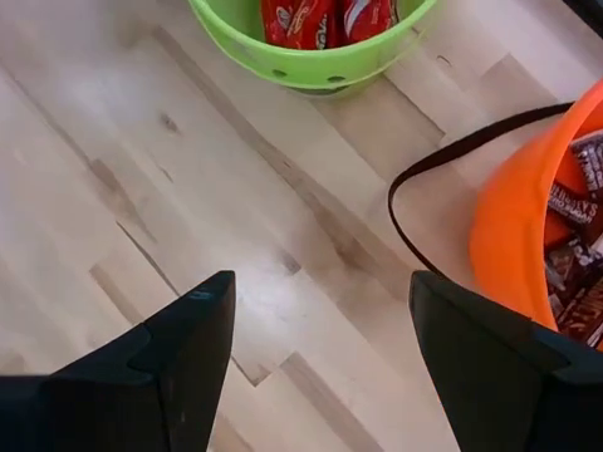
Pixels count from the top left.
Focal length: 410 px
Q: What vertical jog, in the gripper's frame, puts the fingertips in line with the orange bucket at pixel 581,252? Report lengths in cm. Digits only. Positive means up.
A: -6.0
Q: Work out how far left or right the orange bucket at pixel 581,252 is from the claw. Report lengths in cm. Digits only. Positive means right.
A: 18.5
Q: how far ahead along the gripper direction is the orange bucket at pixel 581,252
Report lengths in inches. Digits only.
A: 6.2
